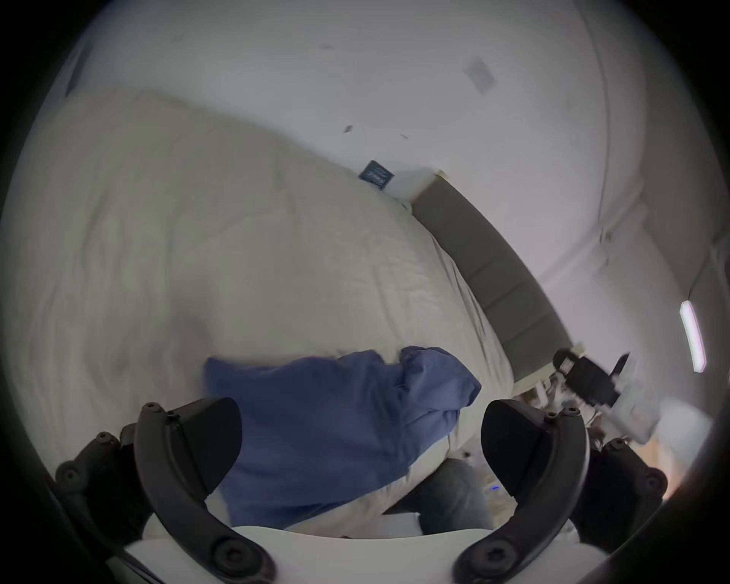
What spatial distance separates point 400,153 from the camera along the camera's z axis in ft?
3.362

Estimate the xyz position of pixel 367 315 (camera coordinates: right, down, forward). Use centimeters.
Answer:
(0.4, 3.7, 34.8)

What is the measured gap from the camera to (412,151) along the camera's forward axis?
1.028m

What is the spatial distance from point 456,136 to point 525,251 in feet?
4.825

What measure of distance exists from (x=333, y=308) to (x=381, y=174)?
106.8 centimetres

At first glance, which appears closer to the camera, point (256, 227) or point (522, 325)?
point (256, 227)

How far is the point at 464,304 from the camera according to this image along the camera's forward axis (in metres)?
0.730

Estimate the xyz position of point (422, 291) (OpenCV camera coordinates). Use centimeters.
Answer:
(15.2, -0.6, 55.9)

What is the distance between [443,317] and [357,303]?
312mm

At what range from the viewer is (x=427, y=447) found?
0.834ft

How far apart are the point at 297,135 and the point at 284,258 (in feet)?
2.853

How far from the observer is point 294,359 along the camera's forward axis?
0.711 feet

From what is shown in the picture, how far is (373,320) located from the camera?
1.155 ft

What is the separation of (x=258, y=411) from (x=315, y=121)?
1.085 meters

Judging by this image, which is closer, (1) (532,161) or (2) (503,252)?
(2) (503,252)

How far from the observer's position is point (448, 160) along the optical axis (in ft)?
3.646

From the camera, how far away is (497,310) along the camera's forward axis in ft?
2.600

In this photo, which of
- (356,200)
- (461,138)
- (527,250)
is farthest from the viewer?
(527,250)

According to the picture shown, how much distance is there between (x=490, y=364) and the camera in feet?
1.965

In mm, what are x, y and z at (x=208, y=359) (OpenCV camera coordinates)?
(-137, 58, 151)

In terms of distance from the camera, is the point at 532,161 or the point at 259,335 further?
the point at 532,161

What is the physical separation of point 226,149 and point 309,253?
0.332 meters

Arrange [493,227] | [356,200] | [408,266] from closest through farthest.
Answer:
[408,266], [356,200], [493,227]
